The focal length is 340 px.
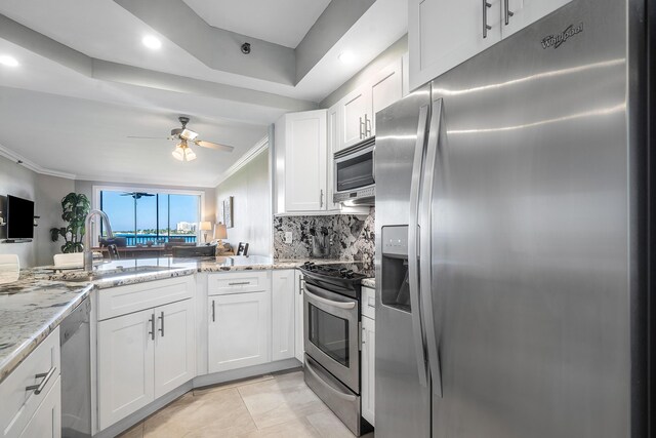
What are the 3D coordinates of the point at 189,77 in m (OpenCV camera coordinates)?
(-1.14, -1.16, 2.77)

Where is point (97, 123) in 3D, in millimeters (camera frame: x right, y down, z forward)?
(-2992, -1240, 4367)

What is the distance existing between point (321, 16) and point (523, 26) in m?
1.79

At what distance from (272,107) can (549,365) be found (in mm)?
2873

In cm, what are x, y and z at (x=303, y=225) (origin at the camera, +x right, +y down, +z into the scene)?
(-25, 6, 348)

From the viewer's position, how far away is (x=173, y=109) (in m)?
3.15

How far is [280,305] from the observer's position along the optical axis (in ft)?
9.21

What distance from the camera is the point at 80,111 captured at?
391cm

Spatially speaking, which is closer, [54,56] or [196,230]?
[54,56]

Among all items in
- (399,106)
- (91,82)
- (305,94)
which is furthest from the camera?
(305,94)

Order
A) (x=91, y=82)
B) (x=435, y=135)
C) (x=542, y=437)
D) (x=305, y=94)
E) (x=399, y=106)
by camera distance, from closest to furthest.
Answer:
(x=542, y=437)
(x=435, y=135)
(x=399, y=106)
(x=91, y=82)
(x=305, y=94)

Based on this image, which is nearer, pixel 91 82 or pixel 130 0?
pixel 130 0

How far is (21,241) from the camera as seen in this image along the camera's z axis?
6148mm

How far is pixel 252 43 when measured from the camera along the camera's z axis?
274 cm

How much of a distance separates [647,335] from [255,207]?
18.3 ft

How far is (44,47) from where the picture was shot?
216cm

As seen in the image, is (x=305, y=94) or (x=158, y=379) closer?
(x=158, y=379)

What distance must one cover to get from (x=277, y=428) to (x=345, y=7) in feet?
8.74

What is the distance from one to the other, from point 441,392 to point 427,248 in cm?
51

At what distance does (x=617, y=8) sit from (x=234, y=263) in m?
2.81

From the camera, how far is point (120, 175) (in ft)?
28.1

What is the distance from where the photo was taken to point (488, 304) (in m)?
1.02

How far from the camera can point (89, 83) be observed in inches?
99.4
